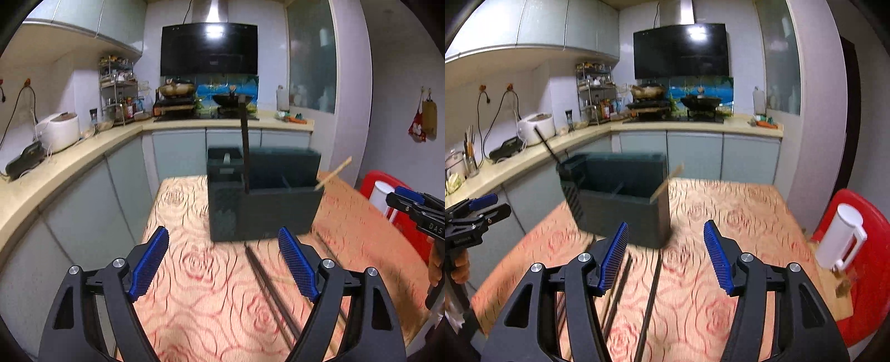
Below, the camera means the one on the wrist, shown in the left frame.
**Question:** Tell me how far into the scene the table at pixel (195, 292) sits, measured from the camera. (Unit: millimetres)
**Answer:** 221 millimetres

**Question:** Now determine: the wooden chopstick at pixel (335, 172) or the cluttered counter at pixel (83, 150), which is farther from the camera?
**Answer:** The cluttered counter

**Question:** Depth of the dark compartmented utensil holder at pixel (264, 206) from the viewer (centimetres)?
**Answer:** 27.3 centimetres

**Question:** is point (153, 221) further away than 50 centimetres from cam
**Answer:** No

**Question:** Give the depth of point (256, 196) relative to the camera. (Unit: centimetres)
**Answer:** 26.3 centimetres

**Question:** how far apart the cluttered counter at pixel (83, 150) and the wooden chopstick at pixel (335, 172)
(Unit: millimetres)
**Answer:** 867 millimetres

